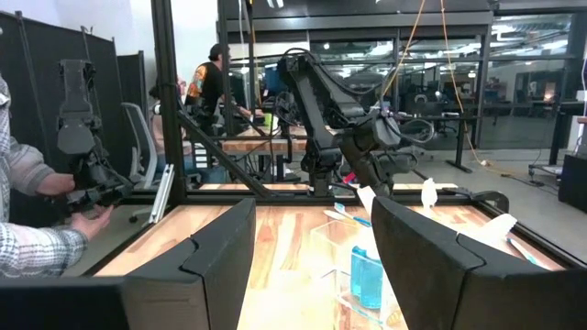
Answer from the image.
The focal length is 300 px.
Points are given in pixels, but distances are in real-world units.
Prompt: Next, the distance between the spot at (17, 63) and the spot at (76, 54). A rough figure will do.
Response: 0.6 meters

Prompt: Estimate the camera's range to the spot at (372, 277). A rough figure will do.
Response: 0.4 meters

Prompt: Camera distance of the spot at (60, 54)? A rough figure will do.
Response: 2.6 meters

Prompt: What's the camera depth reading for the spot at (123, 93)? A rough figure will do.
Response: 3.4 meters

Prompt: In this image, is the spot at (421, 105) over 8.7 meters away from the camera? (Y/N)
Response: N

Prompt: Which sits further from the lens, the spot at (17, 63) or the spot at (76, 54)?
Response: the spot at (76, 54)

